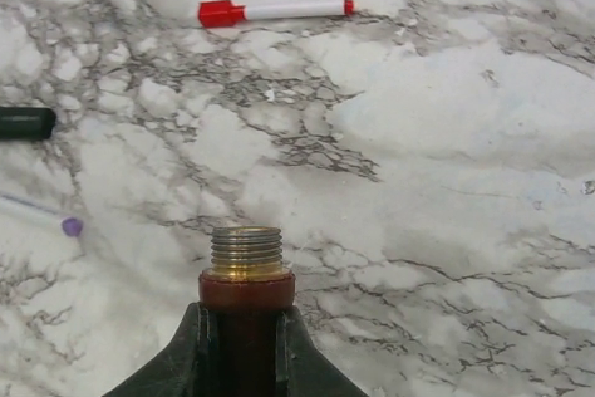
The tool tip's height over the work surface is 0.118 metres.
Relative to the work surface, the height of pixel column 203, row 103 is 0.000 metres.
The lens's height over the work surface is 0.257 metres.
